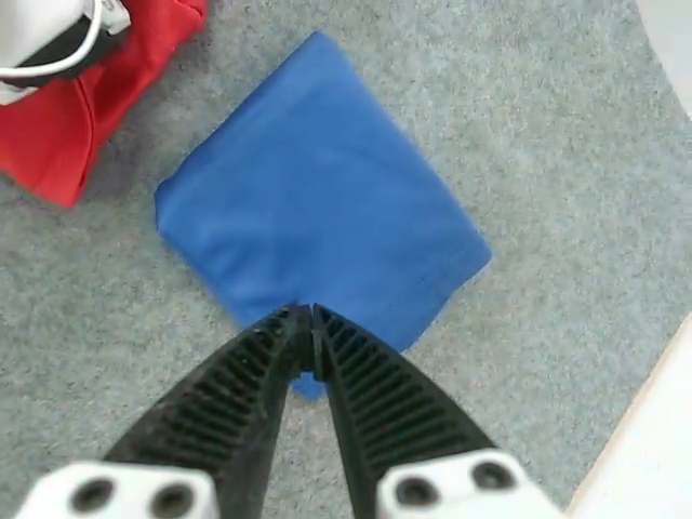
- Is it the surface at (224, 441) or the surface at (163, 34) that's closer to the camera?
- The surface at (224, 441).
- Give the depth of the surface at (368, 340) relative to the camera. [inches]
- 4.6 inches.
- I need to know: is the surface at (491, 120) over 17 inches from the camera?
- No.
- Give the depth of the surface at (302, 108) relative to the camera. [inches]
- 10.4 inches.
- Tell me by how much the surface at (531, 150) is farther from the camera than the surface at (492, 502). [inches]
- 11.3 inches.
